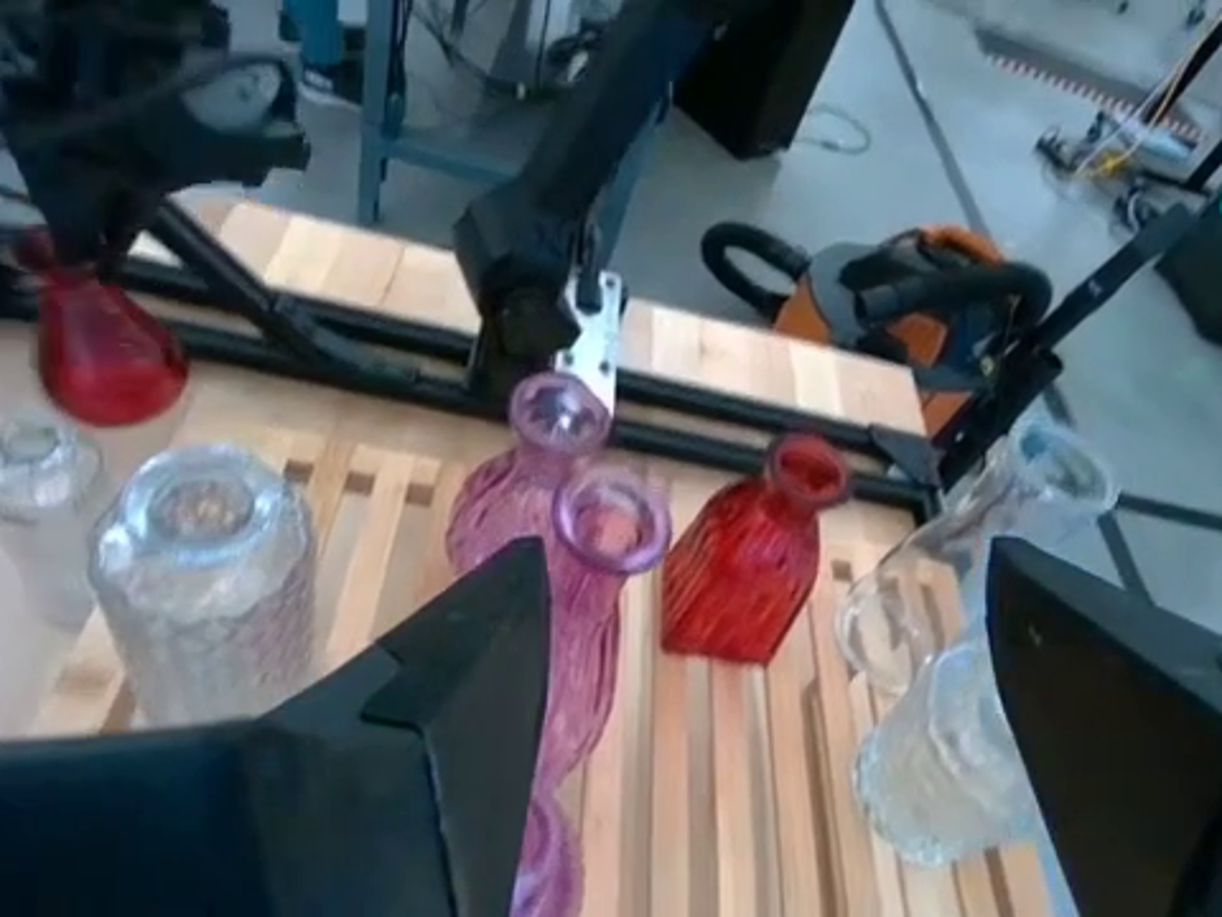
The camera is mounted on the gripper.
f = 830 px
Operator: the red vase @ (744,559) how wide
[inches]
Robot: 2.2 in.
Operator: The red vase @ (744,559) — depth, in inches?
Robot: 13.2 in.
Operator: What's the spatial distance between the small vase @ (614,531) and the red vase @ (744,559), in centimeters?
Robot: 11.5 cm.
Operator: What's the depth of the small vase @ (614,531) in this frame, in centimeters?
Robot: 23.1 cm.
